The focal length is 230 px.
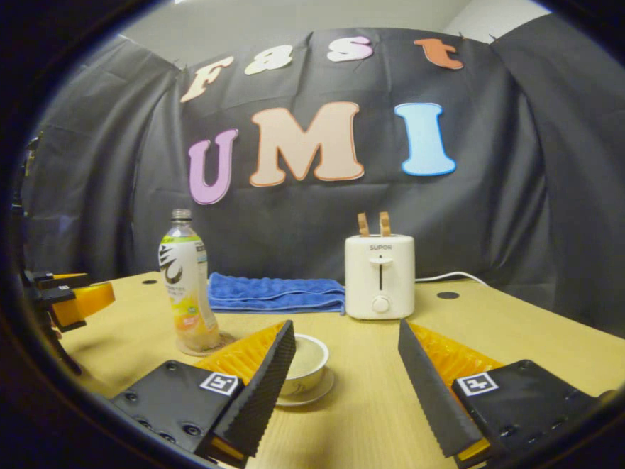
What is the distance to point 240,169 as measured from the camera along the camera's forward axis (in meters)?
0.81

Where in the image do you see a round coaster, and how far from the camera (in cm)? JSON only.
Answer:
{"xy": [206, 348], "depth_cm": 27.7}

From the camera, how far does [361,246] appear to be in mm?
414

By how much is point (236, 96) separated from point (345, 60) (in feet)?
1.67

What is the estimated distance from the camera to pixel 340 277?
0.76 m

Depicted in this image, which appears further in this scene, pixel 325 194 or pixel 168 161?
pixel 168 161

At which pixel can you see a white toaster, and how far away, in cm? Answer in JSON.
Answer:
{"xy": [380, 275], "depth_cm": 39.9}

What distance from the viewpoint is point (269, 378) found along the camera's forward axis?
8.5cm

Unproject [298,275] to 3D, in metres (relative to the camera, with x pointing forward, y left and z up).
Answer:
(0.804, 0.054, -0.167)

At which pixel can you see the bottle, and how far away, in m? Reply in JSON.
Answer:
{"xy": [188, 284], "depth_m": 0.271}

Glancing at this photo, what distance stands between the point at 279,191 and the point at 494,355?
783 mm

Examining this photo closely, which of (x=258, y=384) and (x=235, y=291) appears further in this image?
(x=235, y=291)

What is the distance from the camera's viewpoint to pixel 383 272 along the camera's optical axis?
1.304 ft

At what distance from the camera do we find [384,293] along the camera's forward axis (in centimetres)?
39.6

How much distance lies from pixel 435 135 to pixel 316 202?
50.1cm

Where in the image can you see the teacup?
(308, 364)

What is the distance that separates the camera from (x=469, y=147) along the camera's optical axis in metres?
0.59

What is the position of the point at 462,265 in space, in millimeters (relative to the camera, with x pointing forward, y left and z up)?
(630, -492, -122)

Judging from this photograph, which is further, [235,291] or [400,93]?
[400,93]

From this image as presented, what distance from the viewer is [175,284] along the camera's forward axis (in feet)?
0.87

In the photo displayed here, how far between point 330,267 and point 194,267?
0.55 m
